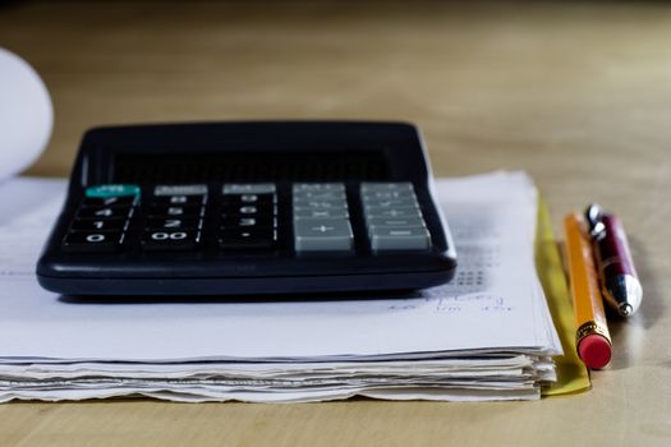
- Camera distance of the black calculator?
- 47.9 centimeters.
- What depth does the camera see pixel 252,238 at?
- 46.0 centimeters.
- Pixel 366,277 — depth?
- 45.3 centimeters.
